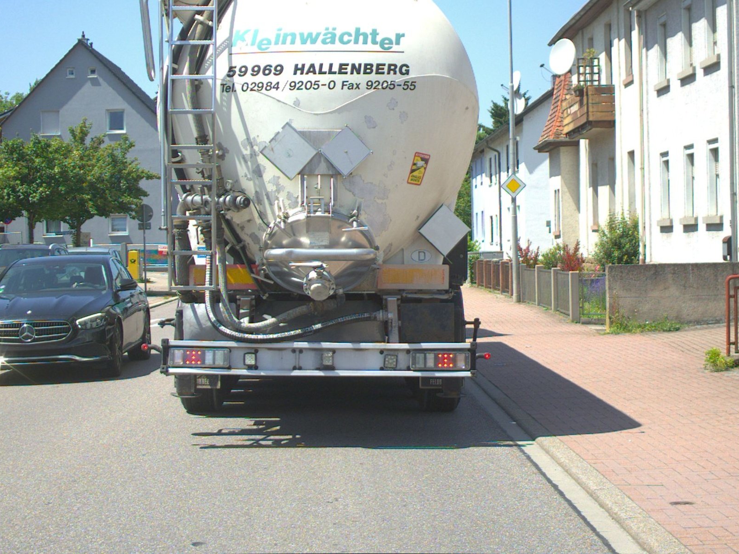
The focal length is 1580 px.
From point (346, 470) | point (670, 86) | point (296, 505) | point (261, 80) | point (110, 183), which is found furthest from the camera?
point (110, 183)

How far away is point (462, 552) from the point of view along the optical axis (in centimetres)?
794

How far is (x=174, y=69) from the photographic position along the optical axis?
1181 centimetres

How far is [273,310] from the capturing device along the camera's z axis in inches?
480

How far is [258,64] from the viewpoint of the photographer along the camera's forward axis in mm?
11528

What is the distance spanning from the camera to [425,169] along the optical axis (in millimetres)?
11727

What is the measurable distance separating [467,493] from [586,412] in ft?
14.9

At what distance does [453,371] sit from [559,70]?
111 ft

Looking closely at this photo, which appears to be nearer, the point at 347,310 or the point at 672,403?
the point at 347,310

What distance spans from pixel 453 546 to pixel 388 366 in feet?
11.9

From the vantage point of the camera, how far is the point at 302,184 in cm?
1145

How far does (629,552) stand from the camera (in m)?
7.96

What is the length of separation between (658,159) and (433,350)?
84.5 ft

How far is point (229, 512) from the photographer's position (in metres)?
9.01

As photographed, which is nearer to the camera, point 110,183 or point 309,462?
point 309,462

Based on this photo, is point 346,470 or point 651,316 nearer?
point 346,470

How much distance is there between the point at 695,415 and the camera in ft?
44.1

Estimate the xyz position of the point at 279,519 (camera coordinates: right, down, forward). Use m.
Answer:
(-0.50, 1.34, 8.80)

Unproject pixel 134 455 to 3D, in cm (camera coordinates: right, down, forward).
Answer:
(-169, 128, 1138)

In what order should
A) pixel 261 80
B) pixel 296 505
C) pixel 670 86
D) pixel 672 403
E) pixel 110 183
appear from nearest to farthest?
pixel 296 505 < pixel 261 80 < pixel 672 403 < pixel 670 86 < pixel 110 183

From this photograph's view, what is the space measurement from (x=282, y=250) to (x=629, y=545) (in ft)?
14.6

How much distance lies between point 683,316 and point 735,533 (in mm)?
16109

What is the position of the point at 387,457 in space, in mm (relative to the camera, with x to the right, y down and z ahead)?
(131, 1306, 11516)
